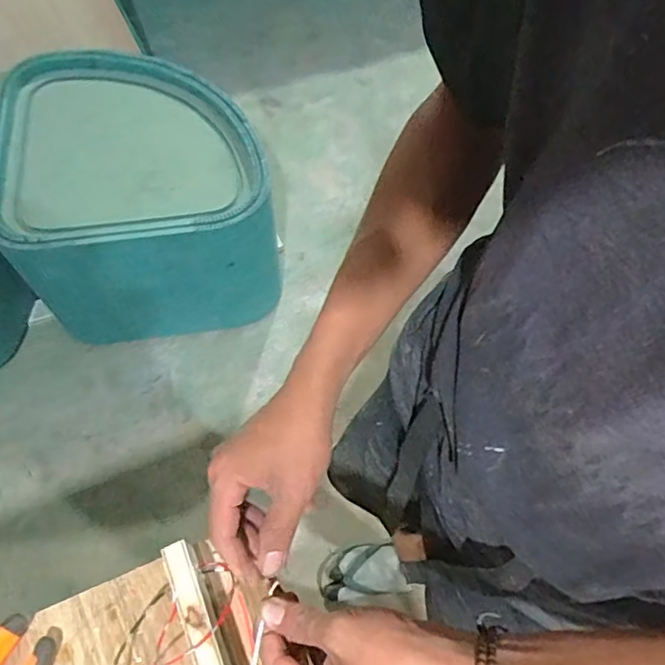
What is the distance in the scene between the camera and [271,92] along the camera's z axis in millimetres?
2205

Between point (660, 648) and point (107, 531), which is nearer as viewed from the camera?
point (660, 648)

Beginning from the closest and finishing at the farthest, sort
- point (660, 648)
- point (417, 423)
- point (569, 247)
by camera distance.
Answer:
point (569, 247)
point (660, 648)
point (417, 423)

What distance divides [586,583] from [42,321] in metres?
1.60

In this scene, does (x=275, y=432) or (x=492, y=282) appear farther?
(x=275, y=432)

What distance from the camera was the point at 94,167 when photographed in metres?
1.44

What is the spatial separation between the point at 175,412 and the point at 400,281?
3.916 ft

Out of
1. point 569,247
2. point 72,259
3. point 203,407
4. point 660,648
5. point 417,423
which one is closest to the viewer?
point 569,247

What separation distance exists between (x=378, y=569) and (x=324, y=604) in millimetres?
140

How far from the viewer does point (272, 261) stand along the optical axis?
1.42m

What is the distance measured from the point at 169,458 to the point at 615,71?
4.380 feet

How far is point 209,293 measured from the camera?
1388 mm

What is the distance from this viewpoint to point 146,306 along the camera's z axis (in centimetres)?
137.6

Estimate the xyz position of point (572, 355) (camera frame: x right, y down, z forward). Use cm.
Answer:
(12.3, 1.2, 29.0)

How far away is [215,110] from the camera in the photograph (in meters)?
1.40

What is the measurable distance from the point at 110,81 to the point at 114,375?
0.78 metres

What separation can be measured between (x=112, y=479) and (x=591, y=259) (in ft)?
4.31

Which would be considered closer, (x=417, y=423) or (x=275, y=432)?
(x=275, y=432)

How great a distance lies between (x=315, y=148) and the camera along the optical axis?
1.95 meters

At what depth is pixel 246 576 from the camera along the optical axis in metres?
0.38

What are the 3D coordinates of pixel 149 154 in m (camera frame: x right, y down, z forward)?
(-0.475, -0.460, 1.464)

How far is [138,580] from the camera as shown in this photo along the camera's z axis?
43.8cm

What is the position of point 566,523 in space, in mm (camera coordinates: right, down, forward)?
(140, 114, 333)
